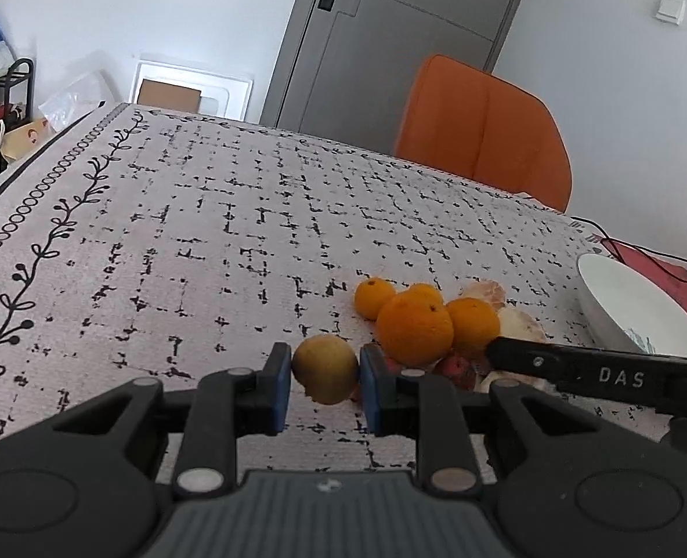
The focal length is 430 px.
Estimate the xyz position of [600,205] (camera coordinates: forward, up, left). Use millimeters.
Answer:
(1100, 206, -760)

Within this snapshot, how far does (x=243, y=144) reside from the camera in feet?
1.370

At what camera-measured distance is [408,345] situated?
22.2 cm

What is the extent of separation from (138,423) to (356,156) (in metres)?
0.459

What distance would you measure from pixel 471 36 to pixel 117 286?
5.926ft

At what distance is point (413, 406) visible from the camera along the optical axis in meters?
0.098

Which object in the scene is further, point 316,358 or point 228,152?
point 228,152

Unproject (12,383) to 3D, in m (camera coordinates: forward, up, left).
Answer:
(0.137, -0.046, 0.137)

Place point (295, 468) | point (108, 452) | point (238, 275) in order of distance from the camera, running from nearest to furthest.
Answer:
1. point (108, 452)
2. point (295, 468)
3. point (238, 275)

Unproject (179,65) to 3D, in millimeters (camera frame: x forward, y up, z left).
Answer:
(1417, 807, 625)

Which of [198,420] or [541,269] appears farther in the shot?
[541,269]

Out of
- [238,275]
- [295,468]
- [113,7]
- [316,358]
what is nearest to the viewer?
[316,358]

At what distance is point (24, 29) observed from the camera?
1.141 metres

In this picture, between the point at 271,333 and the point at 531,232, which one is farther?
the point at 531,232

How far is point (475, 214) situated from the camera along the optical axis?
461 mm

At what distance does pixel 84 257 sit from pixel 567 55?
1576 mm

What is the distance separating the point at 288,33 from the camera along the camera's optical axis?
1.423 m

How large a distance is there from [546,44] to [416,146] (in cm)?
109.2

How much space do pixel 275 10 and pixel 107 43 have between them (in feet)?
2.185

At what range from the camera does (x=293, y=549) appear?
47mm

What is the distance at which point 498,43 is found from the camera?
5.128 feet

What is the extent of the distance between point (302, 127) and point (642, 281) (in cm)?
148.6

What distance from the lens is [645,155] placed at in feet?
3.073
